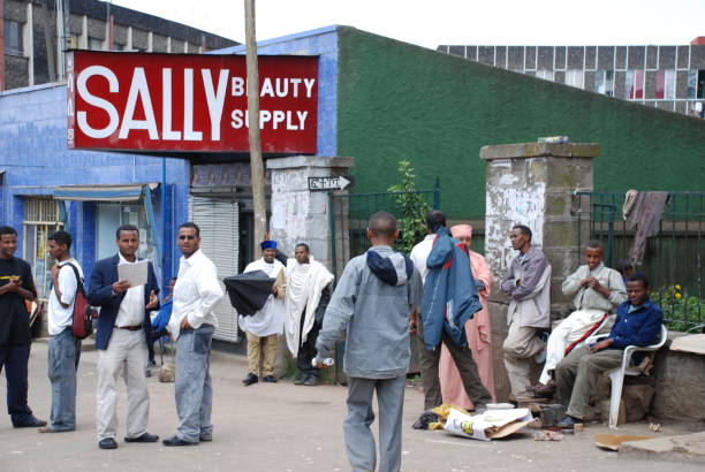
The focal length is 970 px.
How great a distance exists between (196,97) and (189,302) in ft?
18.8

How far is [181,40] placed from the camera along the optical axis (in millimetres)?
43594

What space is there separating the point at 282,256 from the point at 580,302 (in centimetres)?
446

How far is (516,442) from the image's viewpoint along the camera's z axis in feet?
24.8

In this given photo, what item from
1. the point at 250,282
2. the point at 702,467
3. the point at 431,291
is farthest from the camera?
the point at 250,282

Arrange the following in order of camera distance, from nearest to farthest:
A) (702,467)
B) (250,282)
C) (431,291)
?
(702,467) < (431,291) < (250,282)

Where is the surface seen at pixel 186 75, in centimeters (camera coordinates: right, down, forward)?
(-219, -211, 1278)

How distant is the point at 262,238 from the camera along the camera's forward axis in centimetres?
1190

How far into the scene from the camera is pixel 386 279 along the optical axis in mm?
6180

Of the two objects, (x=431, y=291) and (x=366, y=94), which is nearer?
(x=431, y=291)

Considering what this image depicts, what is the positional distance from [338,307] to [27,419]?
4.07 meters

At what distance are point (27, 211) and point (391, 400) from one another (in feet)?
47.8

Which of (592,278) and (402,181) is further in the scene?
(402,181)

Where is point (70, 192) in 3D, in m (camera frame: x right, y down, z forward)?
(-4.87, -0.75, 16.84)

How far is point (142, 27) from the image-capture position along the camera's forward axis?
1625 inches

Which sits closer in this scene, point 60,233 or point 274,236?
point 60,233

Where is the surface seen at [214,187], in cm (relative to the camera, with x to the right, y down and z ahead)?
(-201, -72, 1423)

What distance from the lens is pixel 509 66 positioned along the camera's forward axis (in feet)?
164

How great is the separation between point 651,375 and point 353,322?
341cm

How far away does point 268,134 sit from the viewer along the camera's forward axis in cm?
1283

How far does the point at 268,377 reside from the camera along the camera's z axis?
38.7ft

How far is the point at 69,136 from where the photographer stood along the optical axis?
12586 millimetres

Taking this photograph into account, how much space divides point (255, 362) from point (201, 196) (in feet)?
11.8
